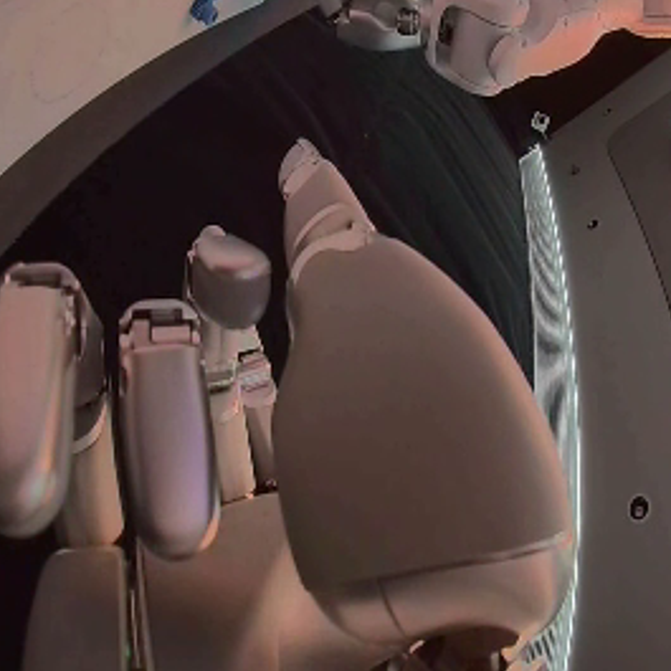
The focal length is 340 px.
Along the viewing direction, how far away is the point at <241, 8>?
Approximately 31.7 cm.
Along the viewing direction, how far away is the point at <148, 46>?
Approximately 21.3 cm.
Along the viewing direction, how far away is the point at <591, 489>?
Approximately 113.1 cm.
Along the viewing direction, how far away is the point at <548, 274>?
Approximately 181.6 cm.
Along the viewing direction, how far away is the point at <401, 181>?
Approximately 128.3 cm.
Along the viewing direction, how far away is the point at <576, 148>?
Approximately 212.4 cm.
